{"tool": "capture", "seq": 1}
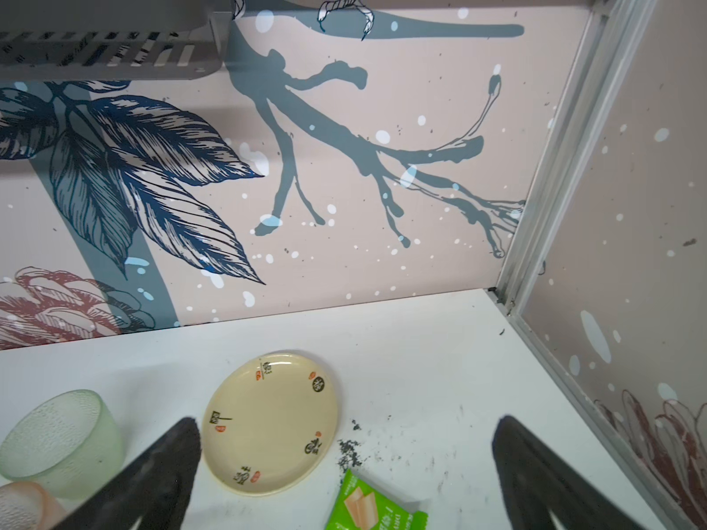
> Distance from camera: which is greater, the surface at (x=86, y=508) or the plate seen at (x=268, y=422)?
the plate seen at (x=268, y=422)
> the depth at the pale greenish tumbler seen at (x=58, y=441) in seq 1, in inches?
11.3 inches
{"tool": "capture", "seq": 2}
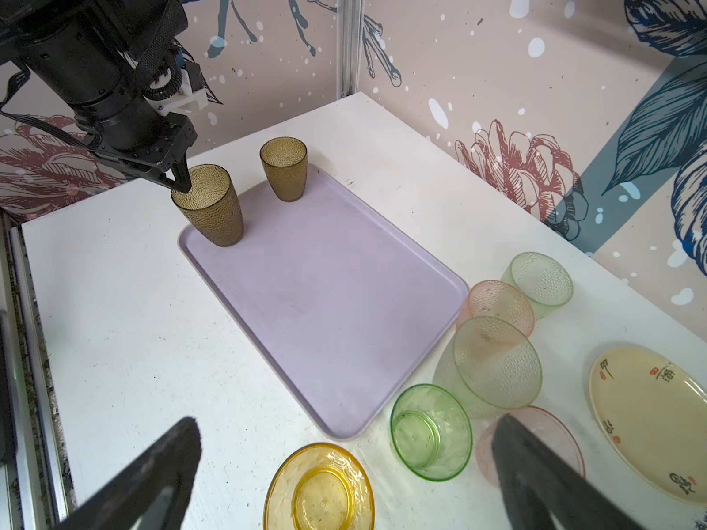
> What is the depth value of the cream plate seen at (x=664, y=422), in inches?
14.0 inches
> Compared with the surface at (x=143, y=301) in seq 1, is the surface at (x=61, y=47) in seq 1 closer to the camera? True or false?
true
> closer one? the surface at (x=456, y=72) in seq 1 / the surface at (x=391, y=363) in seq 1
the surface at (x=456, y=72) in seq 1
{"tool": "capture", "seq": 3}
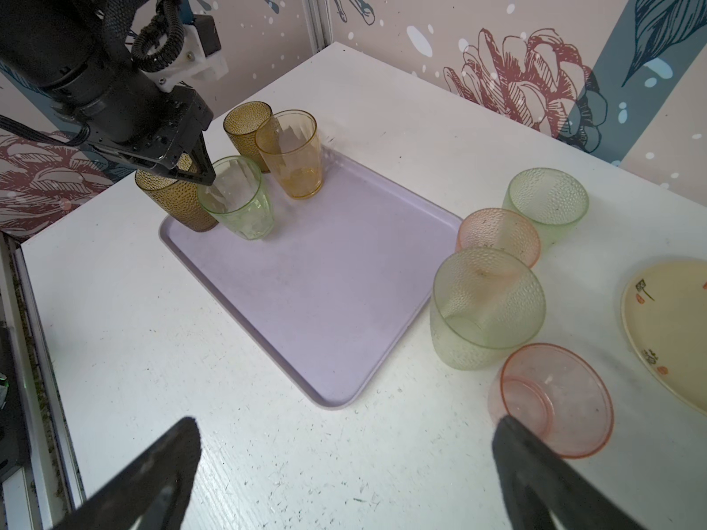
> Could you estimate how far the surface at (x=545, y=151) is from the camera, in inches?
17.1 inches
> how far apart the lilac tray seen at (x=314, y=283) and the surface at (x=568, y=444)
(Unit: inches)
10.9 inches
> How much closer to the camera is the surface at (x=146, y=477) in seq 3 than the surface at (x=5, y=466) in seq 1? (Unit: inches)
6.8 inches
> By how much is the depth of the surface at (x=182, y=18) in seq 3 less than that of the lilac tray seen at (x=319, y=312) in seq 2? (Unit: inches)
6.2 inches
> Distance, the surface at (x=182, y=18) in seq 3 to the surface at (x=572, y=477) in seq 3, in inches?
14.4 inches
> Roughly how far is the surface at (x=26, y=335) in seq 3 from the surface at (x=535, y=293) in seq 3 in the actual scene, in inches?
24.7 inches
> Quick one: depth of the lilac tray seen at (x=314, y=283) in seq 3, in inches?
14.8 inches
